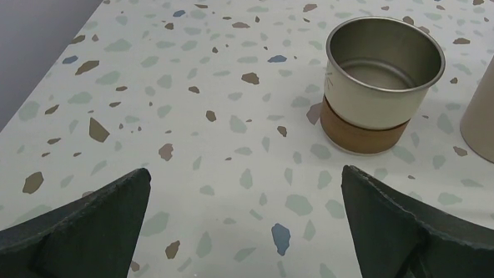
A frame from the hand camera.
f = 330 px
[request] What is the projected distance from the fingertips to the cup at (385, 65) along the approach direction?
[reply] Roughly 129 millimeters
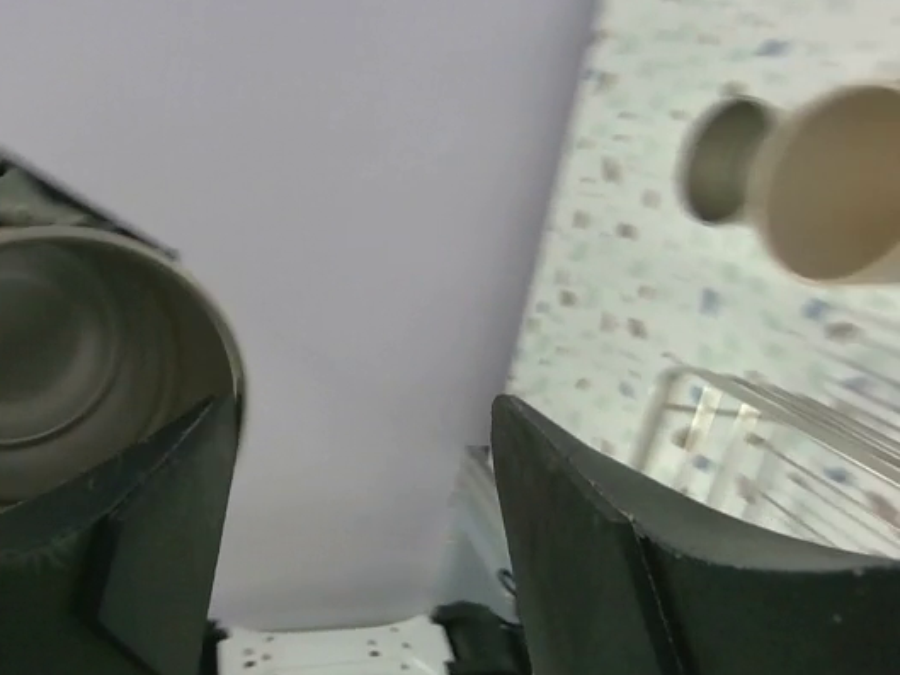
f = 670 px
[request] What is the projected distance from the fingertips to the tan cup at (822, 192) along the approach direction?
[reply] Roughly 178 millimeters
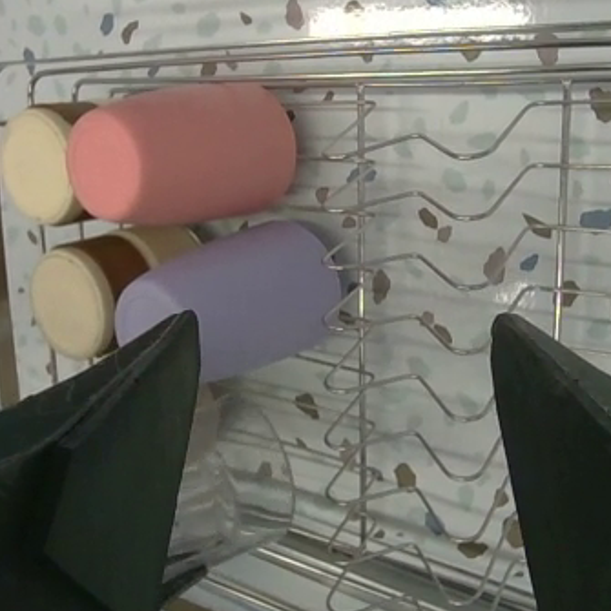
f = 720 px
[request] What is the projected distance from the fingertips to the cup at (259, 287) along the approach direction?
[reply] Roughly 131 millimeters
